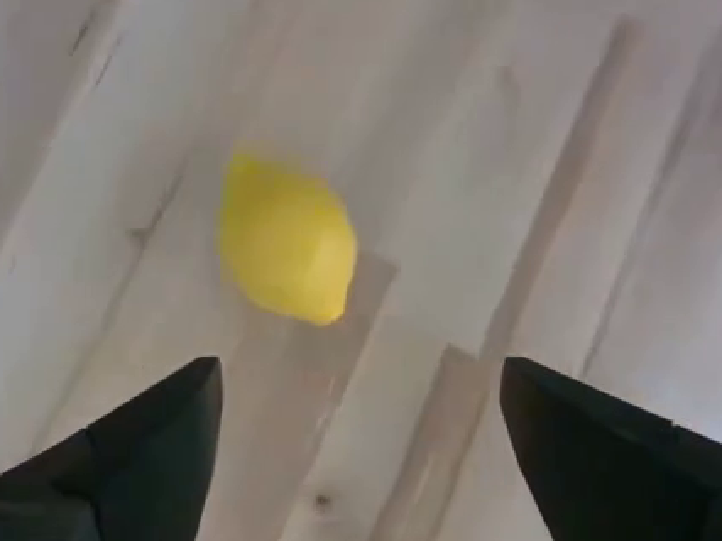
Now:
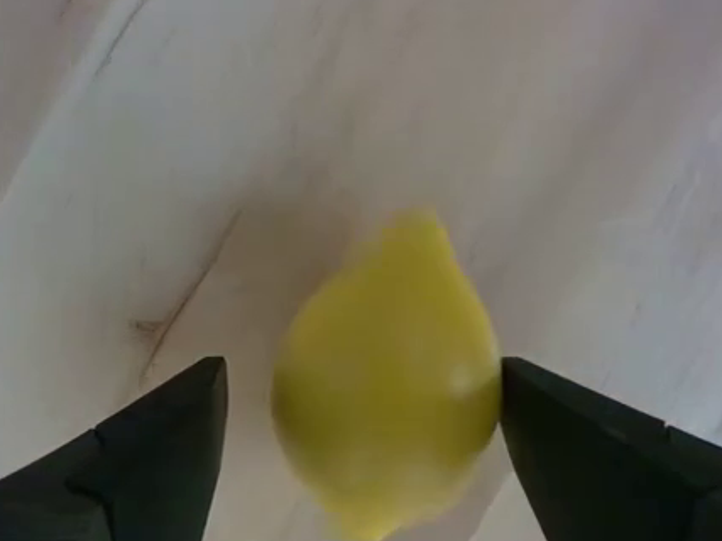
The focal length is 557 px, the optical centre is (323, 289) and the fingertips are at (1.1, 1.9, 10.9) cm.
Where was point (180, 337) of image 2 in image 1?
[157, 243]
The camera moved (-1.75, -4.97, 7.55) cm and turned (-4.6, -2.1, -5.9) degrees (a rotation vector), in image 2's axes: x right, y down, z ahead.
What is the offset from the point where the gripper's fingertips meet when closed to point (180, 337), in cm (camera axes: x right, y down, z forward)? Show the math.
Match in image 1: (157, 243)
Lens distortion: small
With the camera's turn undone = (157, 243) rotated by (4.6, 2.1, 5.9) degrees = (185, 182)
Parallax in y = 182 - 337 = -155 px
Pixels from centre = 182 - 289 = -107 px
Depth = (focal length * move down - pixels from centre * move ahead) / parallax = (557 * (-4.97) - (-107) * 7.55) / (-155) = (-2768.29 - (-807.85)) / (-155) = -1960.44 / (-155) = 12.6 cm
Right of the camera = (x - centre x) * depth / focal length = (180 - 323) * 12.6 / 557 = -3.2 cm
Down from the camera = (y - centre y) * depth / focal length = (337 - 289) * 12.6 / 557 = 1.1 cm
From the fingertips = (right, down, depth) - fingertips = (-3.2, 1.1, 12.6) - (1.1, 1.9, 10.9) = (-4.3, -0.8, 1.7) cm
Between the fingers? no
